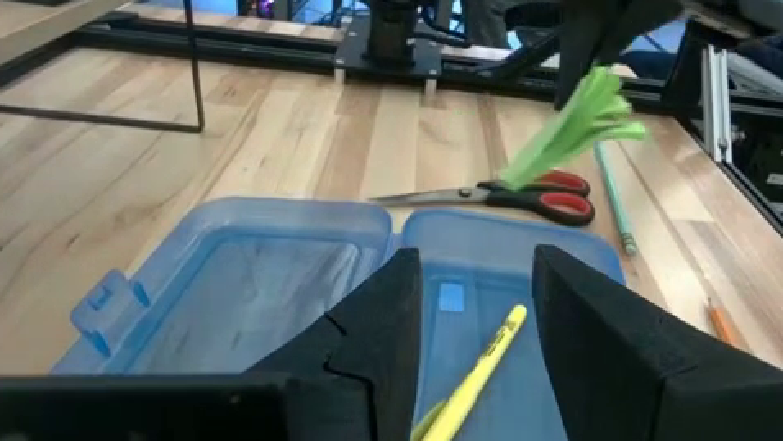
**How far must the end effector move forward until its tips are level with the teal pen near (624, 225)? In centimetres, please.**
29.6 cm

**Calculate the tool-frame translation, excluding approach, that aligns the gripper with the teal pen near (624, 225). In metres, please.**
0.149 m to the right, 0.127 m down

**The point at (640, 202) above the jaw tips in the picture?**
yes

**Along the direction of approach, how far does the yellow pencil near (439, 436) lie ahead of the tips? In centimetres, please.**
9.5 cm

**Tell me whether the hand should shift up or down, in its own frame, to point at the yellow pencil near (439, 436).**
down

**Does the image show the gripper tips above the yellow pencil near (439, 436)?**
yes

